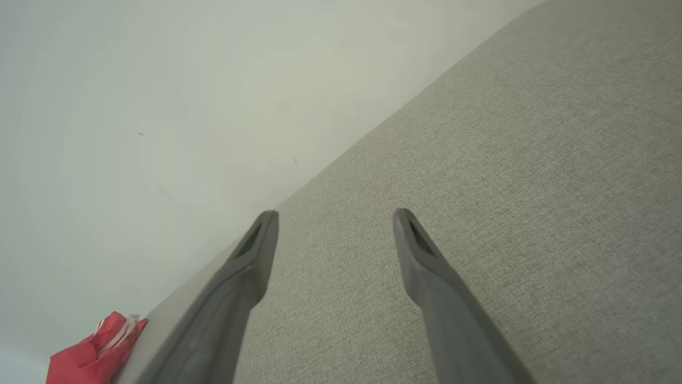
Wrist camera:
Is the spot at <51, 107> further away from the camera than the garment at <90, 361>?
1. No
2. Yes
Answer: 2.
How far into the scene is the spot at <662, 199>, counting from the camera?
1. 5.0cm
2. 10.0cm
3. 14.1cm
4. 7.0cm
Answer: 3.
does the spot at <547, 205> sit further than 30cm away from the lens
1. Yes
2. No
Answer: 2.
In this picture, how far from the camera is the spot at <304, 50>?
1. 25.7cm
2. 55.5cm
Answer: 2.
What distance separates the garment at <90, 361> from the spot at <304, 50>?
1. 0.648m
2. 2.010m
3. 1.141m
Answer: 1.
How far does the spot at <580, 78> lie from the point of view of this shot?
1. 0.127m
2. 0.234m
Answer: 2.
